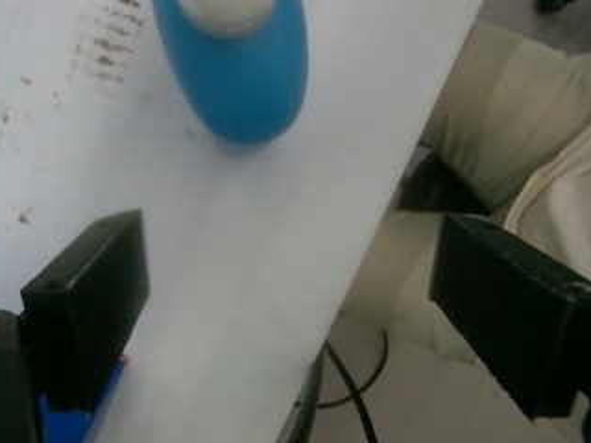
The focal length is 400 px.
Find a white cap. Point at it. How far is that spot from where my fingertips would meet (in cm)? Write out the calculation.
Where the fingertips would meet: at (283, 248), depth ≈ 11.4 cm
White cap: at (226, 19), depth ≈ 11.5 cm
Forward = object depth − fingertip depth = 11.5 − 11.4 = 0.1 cm
Right of the fingertips ≈ -1.6 cm
Down from the fingertips ≈ -6.6 cm
Straight-line distance = √(forward² + right² + down²) = √(0.1² + (-1.6)² + (-6.6)²) = 6.8 cm
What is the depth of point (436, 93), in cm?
30.3
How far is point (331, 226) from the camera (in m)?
0.315
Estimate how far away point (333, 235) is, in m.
0.317
